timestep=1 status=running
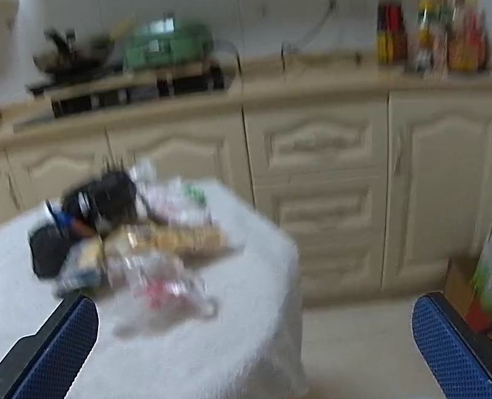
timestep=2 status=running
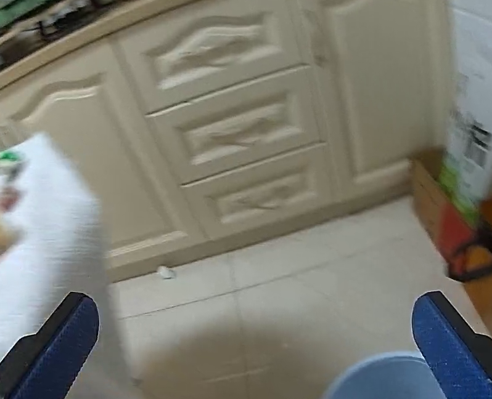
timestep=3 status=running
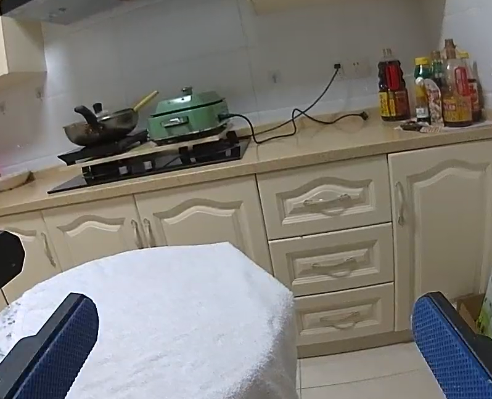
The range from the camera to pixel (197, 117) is 111.0cm.
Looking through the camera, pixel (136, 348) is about 42.9cm away.
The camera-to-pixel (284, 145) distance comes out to 118.5cm.
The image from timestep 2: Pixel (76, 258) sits 23.7cm from the camera.
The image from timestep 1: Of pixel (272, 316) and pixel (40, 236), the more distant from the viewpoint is pixel (40, 236).
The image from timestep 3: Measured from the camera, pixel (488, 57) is 90.0cm away.
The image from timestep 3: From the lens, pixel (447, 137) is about 95.1cm away.
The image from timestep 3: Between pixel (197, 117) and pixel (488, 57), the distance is 90.5cm.
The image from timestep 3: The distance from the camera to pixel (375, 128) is 119.6cm.
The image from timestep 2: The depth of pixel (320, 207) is 104.0cm.
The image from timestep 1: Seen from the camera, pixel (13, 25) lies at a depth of 129.7cm.
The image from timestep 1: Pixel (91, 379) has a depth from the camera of 26.0cm.
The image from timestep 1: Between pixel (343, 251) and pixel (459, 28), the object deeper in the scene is pixel (343, 251).
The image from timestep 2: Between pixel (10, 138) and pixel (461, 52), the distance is 110.4cm.
